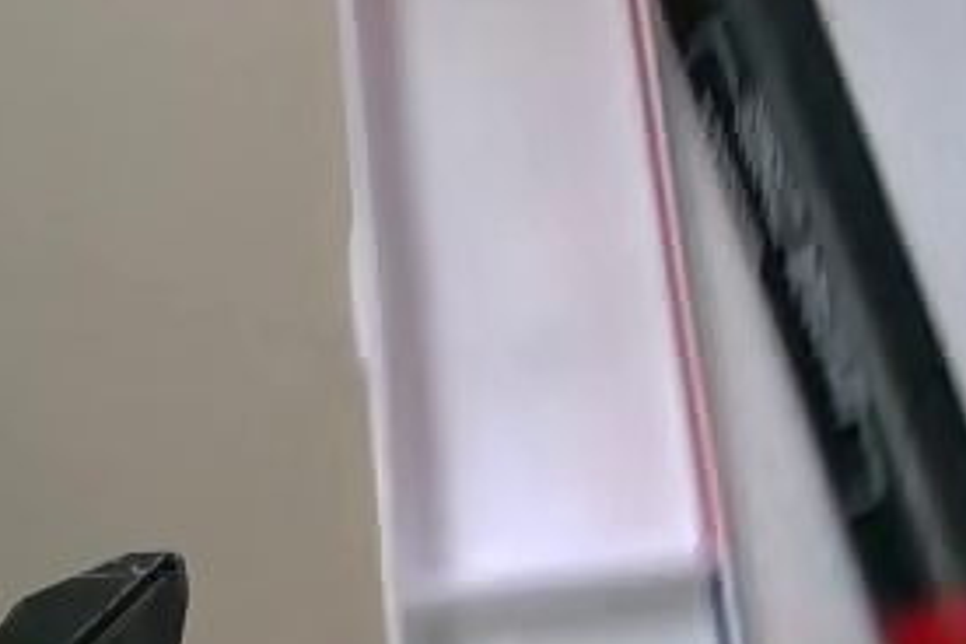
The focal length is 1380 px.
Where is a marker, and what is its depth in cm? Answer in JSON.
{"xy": [908, 481], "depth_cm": 14.9}
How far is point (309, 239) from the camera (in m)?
0.181
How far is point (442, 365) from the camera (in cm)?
17.1
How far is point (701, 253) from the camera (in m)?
0.169
